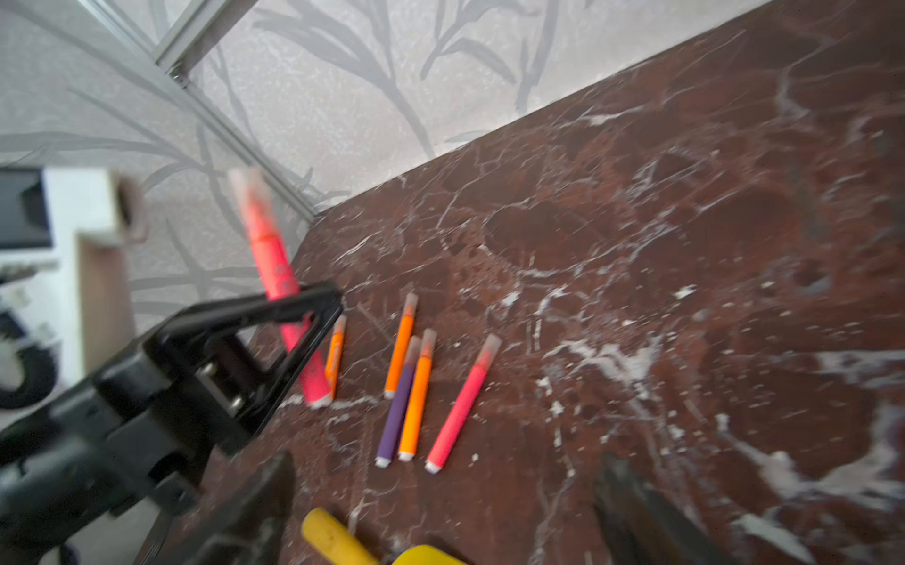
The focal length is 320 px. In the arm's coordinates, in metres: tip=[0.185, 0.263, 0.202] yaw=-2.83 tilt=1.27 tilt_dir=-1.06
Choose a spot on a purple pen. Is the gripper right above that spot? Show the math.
Purple pen: at (397, 411)
Where the gripper would land: (592, 537)
Offset right in the image ≈ -0.164 m
Offset up in the image ≈ 0.112 m
Image right, in the arm's axes = (cos(yaw), sin(yaw)) = (cos(-2.83), sin(-2.83)) = (-0.952, -0.307)
Image up, in the arm's axes = (-sin(yaw), cos(yaw)) = (0.307, -0.952)
Move = offset right · image right + offset up · image up = -0.164 · (-0.952, -0.307) + 0.112 · (0.307, -0.952) = (0.191, -0.056) m
Goal = tip + move = (0.185, 0.263) + (0.191, -0.056) = (0.376, 0.207) m
Distance to move = √(0.191² + (-0.056)²) = 0.199 m
Lined up (within 0.02 m)? 0.199 ≥ 0.02, so no
